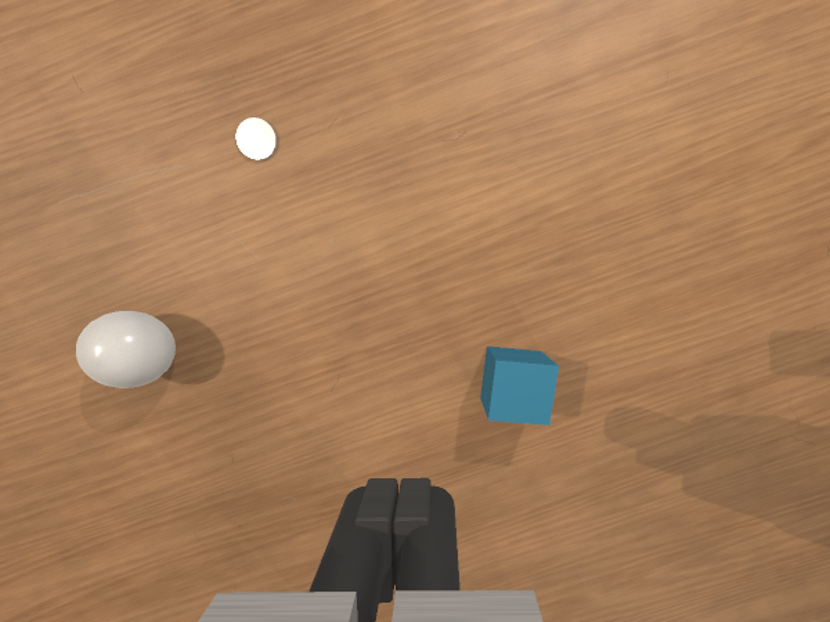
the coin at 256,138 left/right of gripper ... Left.
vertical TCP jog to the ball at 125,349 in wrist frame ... Up 0.019 metres.
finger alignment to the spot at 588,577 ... Right 0.117 metres / down 0.159 metres.
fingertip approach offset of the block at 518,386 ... 0.115 metres.
